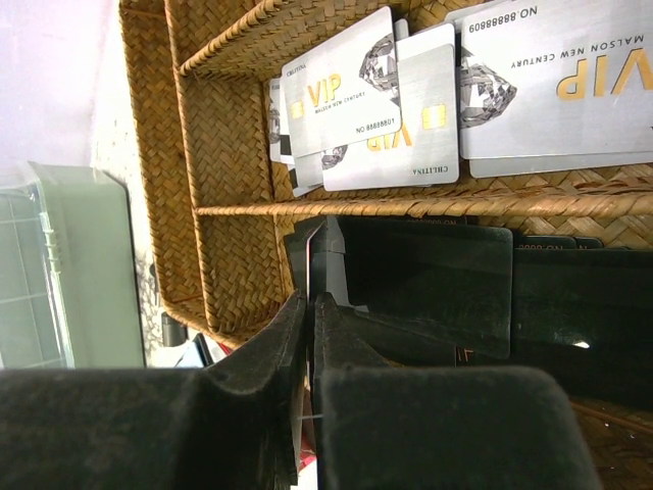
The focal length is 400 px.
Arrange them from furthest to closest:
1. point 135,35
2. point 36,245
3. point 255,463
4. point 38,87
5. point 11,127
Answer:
point 11,127 → point 38,87 → point 36,245 → point 135,35 → point 255,463

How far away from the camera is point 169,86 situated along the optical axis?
33.4 centimetres

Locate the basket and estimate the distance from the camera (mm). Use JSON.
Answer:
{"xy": [235, 209], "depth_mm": 209}

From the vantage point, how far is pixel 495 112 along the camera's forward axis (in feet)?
0.49

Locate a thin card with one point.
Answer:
(309, 251)

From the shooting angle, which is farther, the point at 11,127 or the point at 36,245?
the point at 11,127

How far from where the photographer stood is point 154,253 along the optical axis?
0.33m

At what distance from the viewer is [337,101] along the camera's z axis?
206 mm

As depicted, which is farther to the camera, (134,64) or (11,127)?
(11,127)

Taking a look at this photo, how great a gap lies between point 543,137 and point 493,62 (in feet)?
0.11

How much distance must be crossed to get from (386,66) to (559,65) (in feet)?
0.24

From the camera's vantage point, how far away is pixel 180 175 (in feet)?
1.12

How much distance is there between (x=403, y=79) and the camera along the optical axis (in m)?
0.17

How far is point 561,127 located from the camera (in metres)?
0.14

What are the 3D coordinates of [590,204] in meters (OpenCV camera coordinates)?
(0.055, -0.009, 0.083)

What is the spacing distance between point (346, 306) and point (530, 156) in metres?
0.12

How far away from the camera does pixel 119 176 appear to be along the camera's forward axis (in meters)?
0.63

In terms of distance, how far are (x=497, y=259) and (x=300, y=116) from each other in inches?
5.42

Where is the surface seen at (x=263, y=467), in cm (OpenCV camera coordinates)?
(-1.2, 4.0, 7.2)
